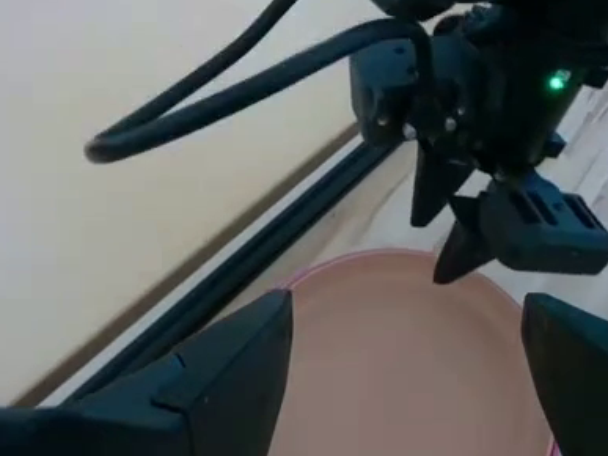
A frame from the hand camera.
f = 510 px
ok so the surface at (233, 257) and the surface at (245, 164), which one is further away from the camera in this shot The surface at (245, 164), it's more distant.
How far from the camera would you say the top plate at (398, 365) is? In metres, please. Roughly 0.350 meters.
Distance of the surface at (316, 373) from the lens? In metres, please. 0.354 meters or so.
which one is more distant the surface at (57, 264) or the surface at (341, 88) The surface at (341, 88) sits farther back.
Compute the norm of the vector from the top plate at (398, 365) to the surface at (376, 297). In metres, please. Just about 0.051 meters.
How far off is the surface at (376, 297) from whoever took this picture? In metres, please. Around 0.373 meters.
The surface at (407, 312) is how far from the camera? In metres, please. 0.367 meters.
